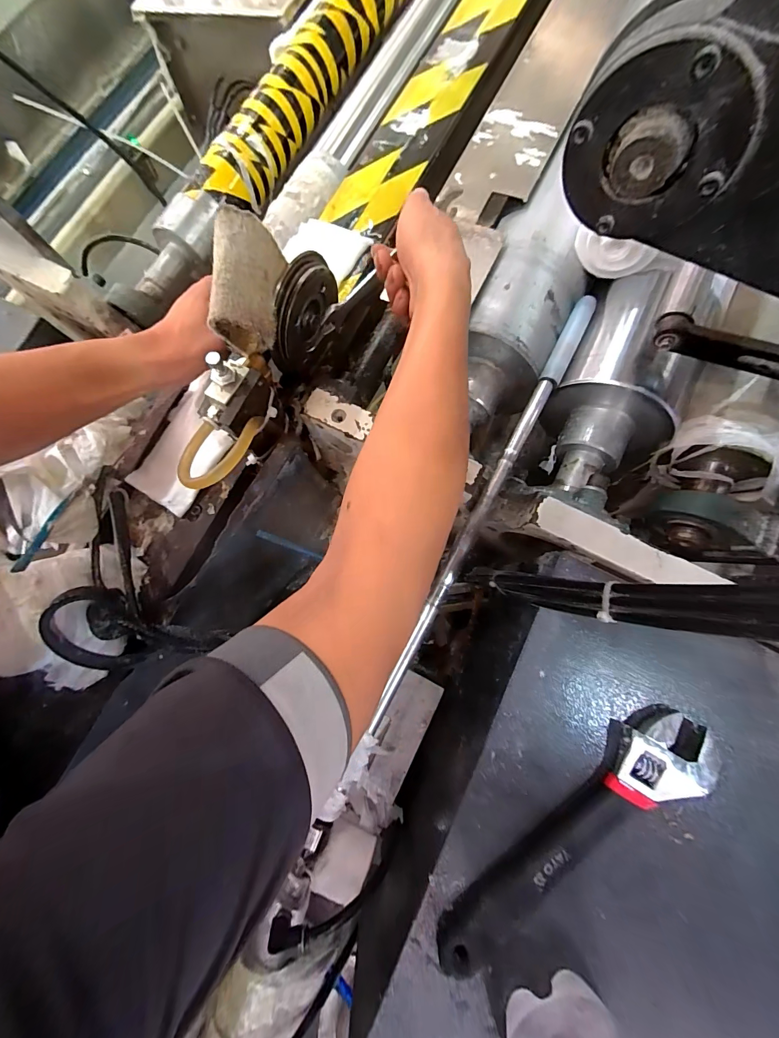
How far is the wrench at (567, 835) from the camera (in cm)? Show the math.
Edges: (435, 933), (705, 726)
Physical size parallel to the image plane ~ 24.3 cm
Apparent size = sqrt((705 - 435)**2 + (933 - 726)**2) = 340 px
Focal length ~ 360 px
Distance from the camera = focal length * physical size / apparent size = 360 * 24.3 / 340 = 25.7 cm
